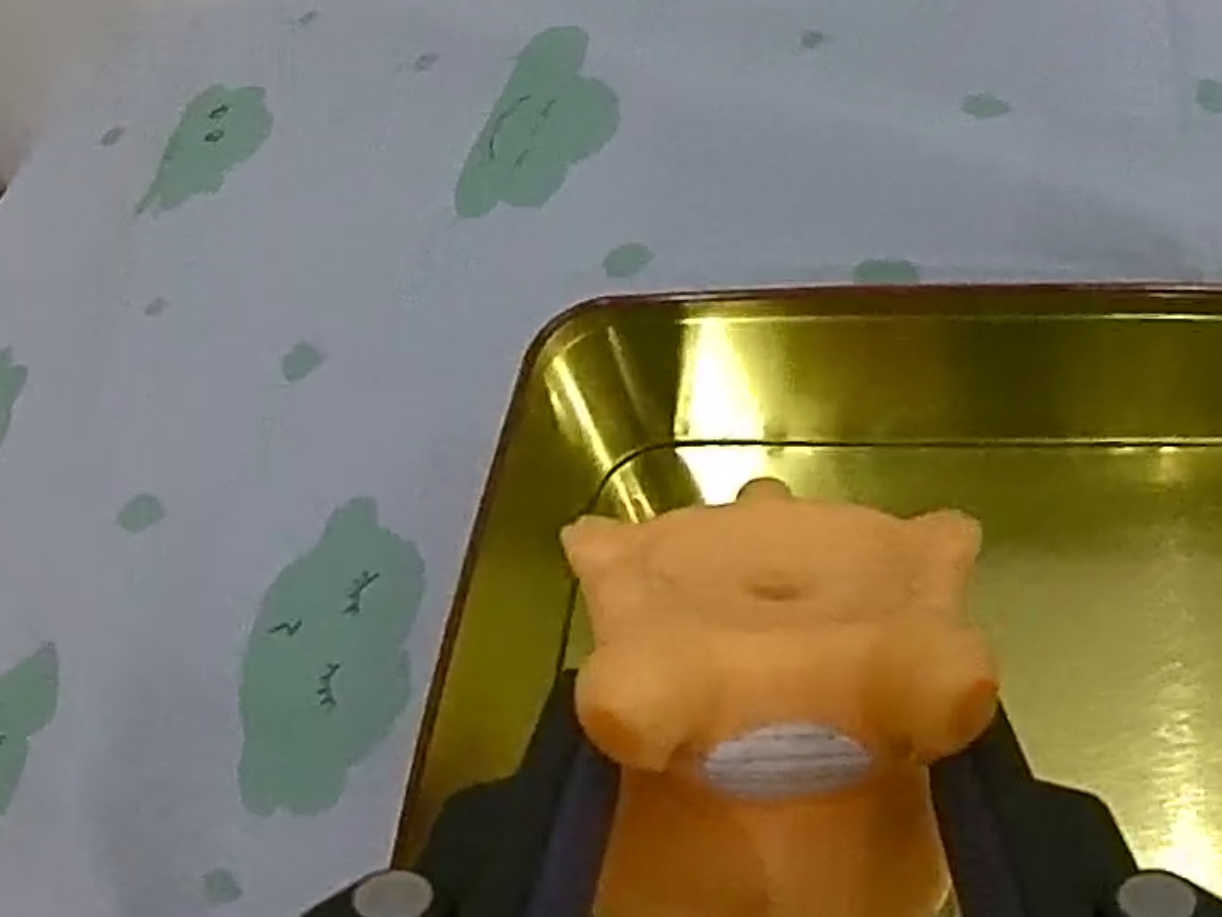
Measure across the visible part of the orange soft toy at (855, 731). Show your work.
True span ≈ 3.7 cm
Opposite edges: (602, 754), (992, 719)
Span in pixels = √((992 - 602)² + (754 - 719)²) = 392 px
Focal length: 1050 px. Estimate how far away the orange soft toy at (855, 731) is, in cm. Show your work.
Depth = focal length · true span / span in pixels = 1050 · 3.7 / 392 = 9.9 cm
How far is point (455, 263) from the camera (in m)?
0.256
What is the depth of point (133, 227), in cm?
29.4
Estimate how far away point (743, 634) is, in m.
0.101
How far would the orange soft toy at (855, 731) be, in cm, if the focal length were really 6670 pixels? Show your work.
Depth = focal length · true span / span in pixels = 6670 · 3.7 / 392 = 63.0 cm
